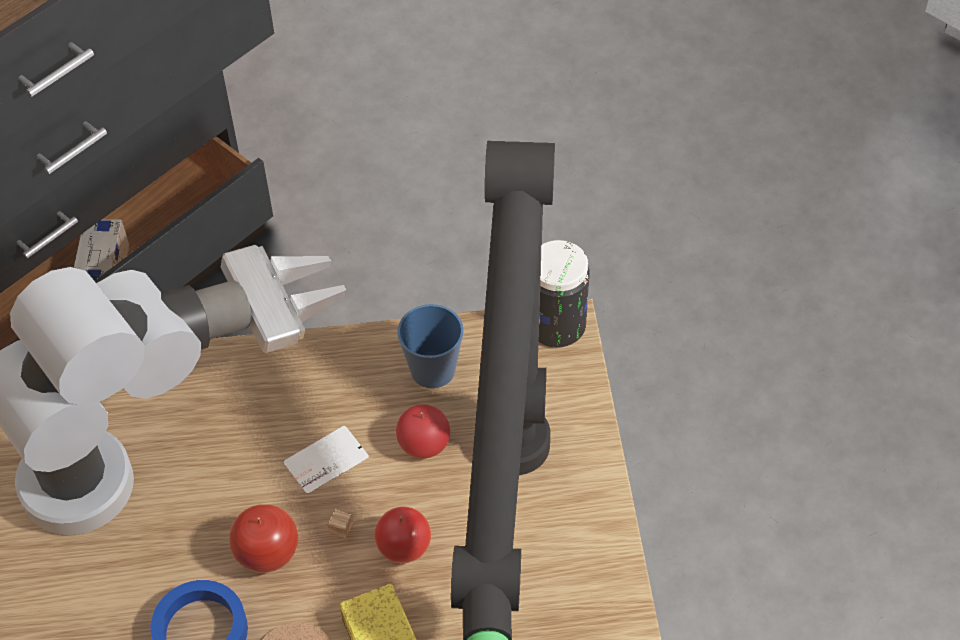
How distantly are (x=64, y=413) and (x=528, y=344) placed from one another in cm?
48.8

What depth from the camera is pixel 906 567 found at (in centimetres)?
247.2

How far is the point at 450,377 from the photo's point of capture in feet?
6.350

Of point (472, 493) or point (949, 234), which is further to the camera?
point (949, 234)

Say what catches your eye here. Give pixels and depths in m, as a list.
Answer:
- cup (431, 340): 1.953 m
- card (326, 459): 1.881 m

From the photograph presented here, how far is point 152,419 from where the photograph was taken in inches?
75.53

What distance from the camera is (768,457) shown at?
102.04 inches

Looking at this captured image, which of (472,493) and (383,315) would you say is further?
(383,315)

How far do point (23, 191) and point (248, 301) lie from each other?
552 mm

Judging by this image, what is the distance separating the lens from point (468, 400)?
1928mm

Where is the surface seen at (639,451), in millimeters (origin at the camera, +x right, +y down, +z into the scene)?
(258, 213, 2602)

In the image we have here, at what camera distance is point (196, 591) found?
1.758 m

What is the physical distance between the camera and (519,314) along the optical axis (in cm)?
161.0

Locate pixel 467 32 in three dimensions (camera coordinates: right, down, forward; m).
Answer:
(-0.025, -0.569, 3.182)

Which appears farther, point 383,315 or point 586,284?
point 383,315

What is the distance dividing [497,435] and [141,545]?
473mm

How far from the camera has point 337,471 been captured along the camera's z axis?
187.1cm

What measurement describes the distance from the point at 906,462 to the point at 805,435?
6.47 inches
